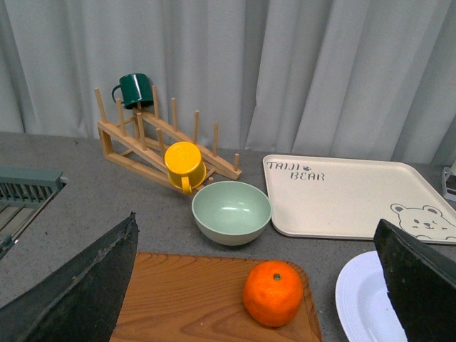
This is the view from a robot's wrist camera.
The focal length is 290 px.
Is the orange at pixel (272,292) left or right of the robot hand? Right
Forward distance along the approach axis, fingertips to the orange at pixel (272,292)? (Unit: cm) 13.7 centimetres
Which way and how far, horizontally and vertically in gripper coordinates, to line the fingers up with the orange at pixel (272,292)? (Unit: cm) 4.2 centimetres right, 21.4 centimetres down
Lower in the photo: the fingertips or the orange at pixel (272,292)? The orange at pixel (272,292)
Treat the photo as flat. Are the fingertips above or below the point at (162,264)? Above
